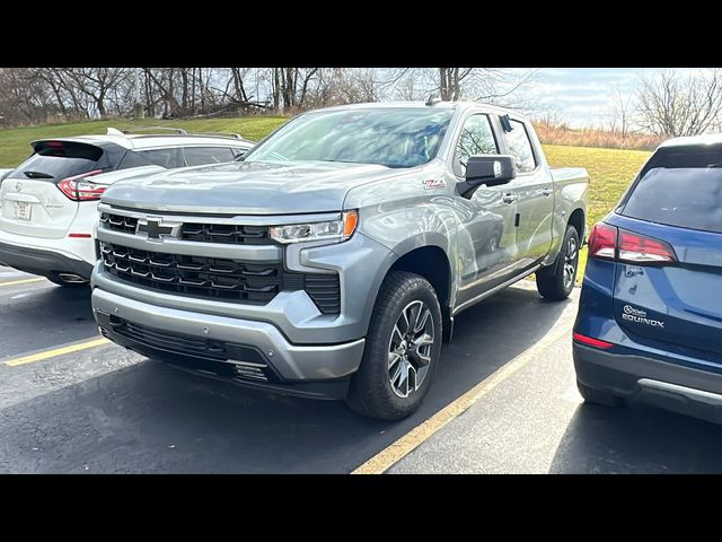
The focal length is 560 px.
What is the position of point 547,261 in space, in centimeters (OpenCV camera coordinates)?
(192, -10, 579)

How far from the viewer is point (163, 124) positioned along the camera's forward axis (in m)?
30.1

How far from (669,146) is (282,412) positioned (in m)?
2.73

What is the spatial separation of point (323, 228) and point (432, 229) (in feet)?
3.00

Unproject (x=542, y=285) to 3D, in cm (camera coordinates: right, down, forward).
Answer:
(201, 16, 627)

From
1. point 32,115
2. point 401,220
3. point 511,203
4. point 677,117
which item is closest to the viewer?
point 401,220

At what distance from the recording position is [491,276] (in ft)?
14.8

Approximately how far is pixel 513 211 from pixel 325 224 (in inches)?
93.8

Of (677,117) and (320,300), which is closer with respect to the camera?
(320,300)

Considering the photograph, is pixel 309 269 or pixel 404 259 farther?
pixel 404 259

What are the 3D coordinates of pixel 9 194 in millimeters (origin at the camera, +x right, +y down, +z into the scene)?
(-3374, -731, 5422)

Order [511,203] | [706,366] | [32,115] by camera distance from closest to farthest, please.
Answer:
1. [706,366]
2. [511,203]
3. [32,115]

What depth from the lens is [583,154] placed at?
21047 mm

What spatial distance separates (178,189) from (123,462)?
150 cm

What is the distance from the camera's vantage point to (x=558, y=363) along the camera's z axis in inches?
176

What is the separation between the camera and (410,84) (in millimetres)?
27922

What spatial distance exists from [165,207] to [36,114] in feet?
148

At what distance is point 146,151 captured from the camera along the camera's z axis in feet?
19.1

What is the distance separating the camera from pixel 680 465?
9.95ft

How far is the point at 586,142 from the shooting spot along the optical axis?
25.0 metres

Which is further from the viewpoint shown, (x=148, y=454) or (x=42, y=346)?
(x=42, y=346)

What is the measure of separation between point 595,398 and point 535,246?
6.97 feet

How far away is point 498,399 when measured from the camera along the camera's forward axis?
12.6 feet
